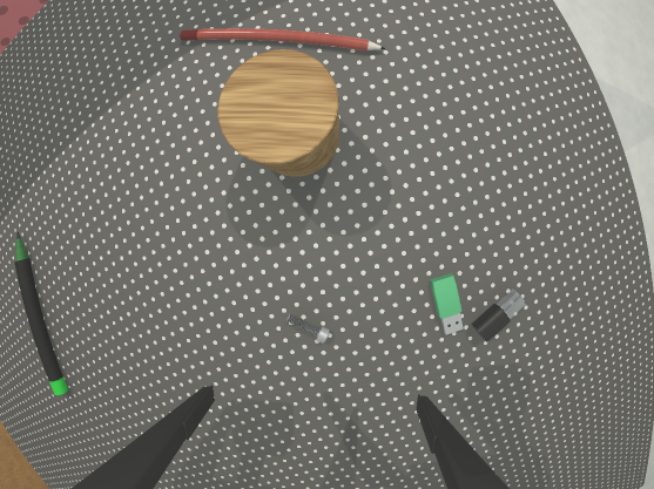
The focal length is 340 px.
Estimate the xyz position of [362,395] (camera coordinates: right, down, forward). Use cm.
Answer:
(2.2, 10.0, 20.6)

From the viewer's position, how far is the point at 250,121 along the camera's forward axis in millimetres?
126

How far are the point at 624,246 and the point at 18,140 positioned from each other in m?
0.50

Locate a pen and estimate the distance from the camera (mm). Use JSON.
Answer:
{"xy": [280, 36], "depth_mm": 175}

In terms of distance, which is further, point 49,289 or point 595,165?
point 49,289

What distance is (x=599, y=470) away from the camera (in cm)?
21.1

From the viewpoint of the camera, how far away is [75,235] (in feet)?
0.67

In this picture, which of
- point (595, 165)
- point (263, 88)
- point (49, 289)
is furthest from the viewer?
point (49, 289)

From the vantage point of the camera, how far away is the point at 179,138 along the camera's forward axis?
0.19m

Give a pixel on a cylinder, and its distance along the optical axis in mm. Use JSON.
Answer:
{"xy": [282, 111], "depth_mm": 125}

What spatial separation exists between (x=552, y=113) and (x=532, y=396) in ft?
0.68

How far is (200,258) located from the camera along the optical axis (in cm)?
20.0

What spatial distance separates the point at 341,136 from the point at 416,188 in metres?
0.05

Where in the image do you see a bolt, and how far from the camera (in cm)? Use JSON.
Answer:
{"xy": [310, 328], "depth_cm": 19.5}

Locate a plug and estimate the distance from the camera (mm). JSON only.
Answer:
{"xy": [447, 303], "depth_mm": 189}

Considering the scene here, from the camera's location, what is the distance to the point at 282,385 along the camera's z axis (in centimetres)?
20.8

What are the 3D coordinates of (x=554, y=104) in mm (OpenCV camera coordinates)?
(151, -97, 177)

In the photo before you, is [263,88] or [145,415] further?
[145,415]

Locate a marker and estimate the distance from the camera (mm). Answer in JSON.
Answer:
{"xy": [38, 319], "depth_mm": 203}

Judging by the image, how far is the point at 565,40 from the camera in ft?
0.56

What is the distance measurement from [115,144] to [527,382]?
1.108 feet

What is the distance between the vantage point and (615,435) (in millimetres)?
205
